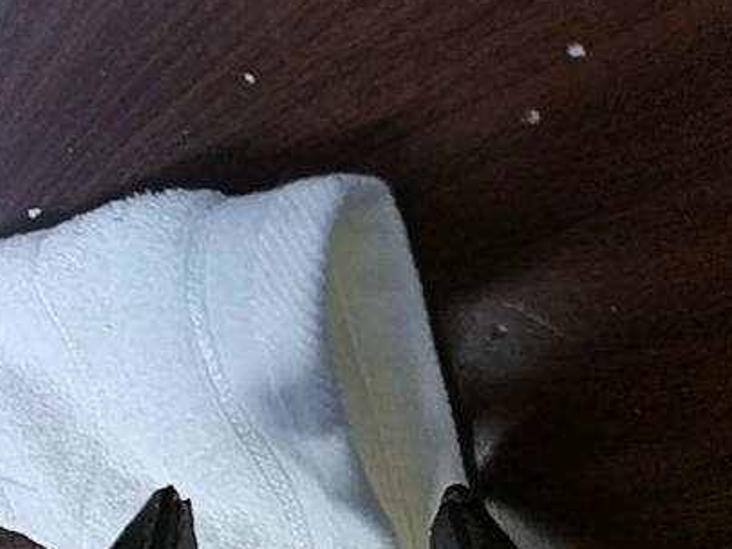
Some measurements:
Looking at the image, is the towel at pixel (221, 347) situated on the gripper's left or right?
Left.
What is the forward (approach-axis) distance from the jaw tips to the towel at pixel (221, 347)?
~23 millimetres.
